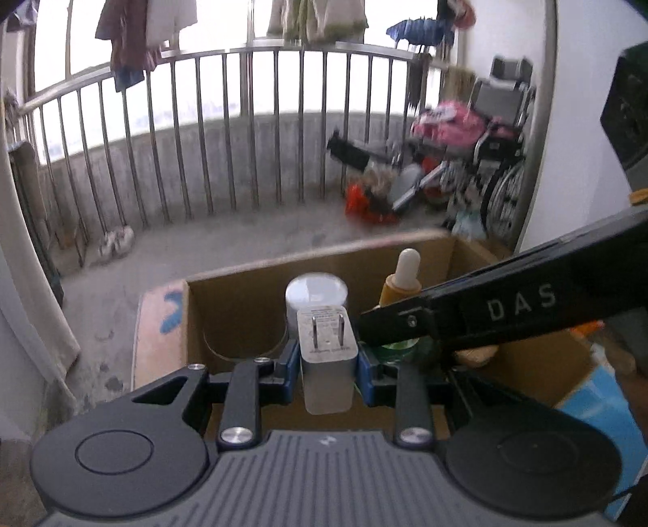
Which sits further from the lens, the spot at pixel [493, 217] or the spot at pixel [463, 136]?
spot at pixel [493, 217]
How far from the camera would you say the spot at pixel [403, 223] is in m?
1.77
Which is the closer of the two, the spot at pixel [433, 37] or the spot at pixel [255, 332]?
spot at pixel [255, 332]
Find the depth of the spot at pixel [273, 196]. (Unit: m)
1.99
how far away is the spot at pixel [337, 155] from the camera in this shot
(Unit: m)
1.37
